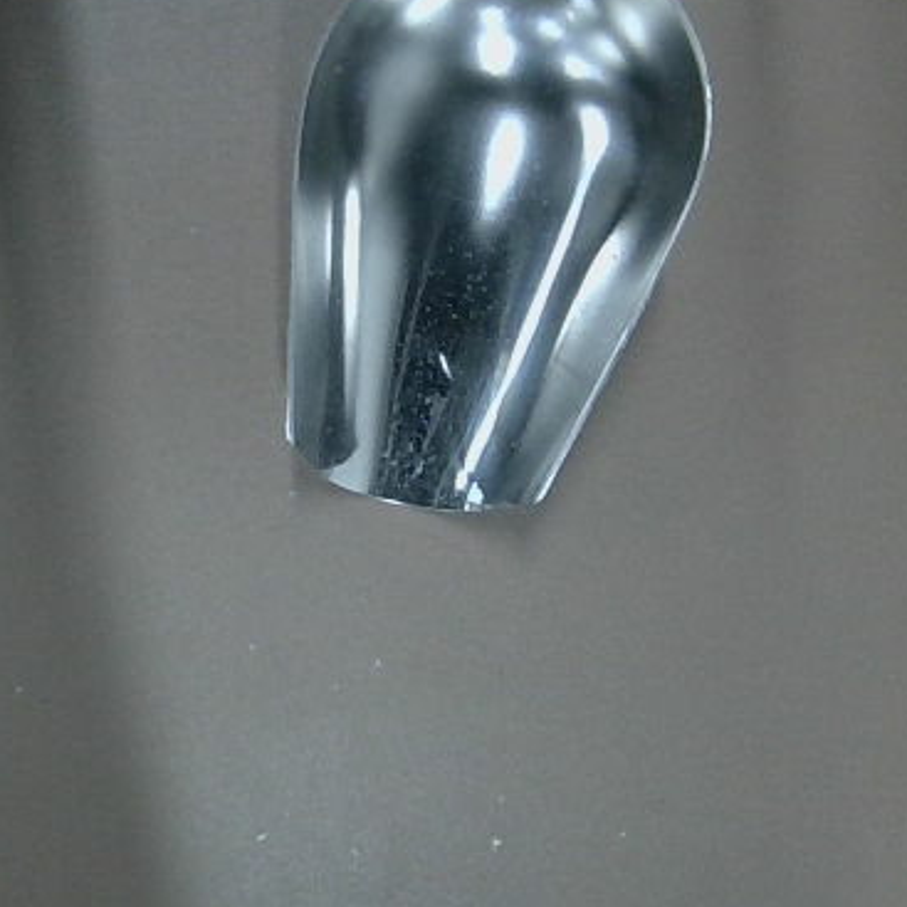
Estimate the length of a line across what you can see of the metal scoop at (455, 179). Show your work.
True size ≈ 9.7 cm
Opposite edges: (300, 161), (685, 207)
Size in the image = √((685 − 300)² + (207 − 161)²) = 388 px
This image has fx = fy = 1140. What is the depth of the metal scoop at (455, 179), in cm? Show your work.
Depth = focal length × true size / size in the image = 1140 × 9.7 / 388 = 28.5 cm
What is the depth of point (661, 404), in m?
0.32
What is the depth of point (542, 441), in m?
0.30
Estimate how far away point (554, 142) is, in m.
0.28
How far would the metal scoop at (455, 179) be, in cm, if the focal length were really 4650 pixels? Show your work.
Depth = focal length × true size / size in the image = 4650 × 9.7 / 388 = 116.2 cm
